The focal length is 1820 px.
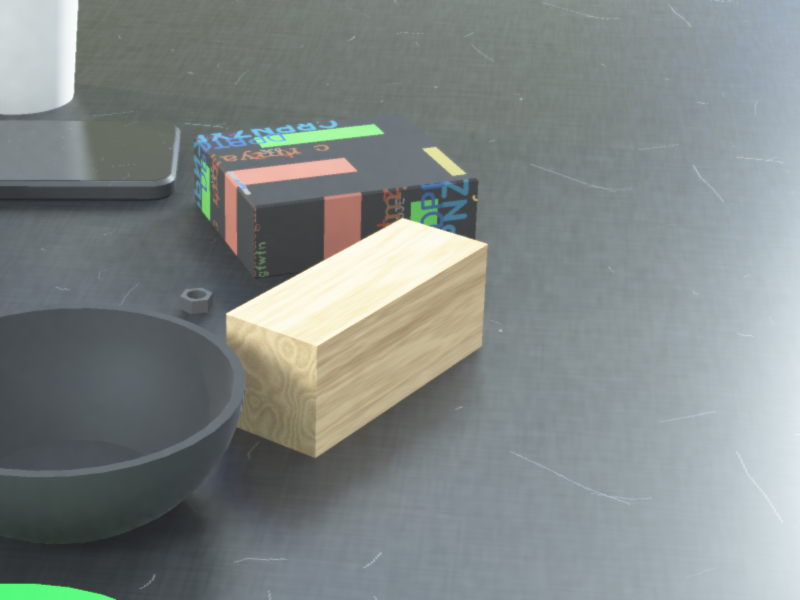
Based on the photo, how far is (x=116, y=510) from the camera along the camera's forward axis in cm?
45.9

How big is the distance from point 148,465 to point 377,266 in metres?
0.132

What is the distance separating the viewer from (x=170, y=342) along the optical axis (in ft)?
1.724

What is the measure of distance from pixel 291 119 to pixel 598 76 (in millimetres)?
155

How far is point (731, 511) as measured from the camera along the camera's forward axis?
510 mm

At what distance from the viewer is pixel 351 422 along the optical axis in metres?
0.540

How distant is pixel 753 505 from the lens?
1.683ft

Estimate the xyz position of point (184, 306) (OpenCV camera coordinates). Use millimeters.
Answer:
(-72, 2, 611)

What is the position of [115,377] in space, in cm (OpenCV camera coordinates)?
(-8.3, 2.3, 53.2)

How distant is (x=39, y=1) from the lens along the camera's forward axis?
0.756 m

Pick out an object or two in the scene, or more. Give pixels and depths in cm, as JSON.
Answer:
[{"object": "bowl", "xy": [107, 415], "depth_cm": 52.9}, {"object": "block", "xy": [357, 334], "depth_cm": 52.9}]

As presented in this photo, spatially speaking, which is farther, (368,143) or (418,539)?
(368,143)

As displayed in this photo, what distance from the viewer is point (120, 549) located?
483mm

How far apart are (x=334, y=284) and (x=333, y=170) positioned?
0.376ft

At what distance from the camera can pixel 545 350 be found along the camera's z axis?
0.595m

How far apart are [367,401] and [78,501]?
0.118 meters

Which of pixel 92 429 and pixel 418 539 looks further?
pixel 92 429

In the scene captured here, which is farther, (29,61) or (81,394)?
(29,61)
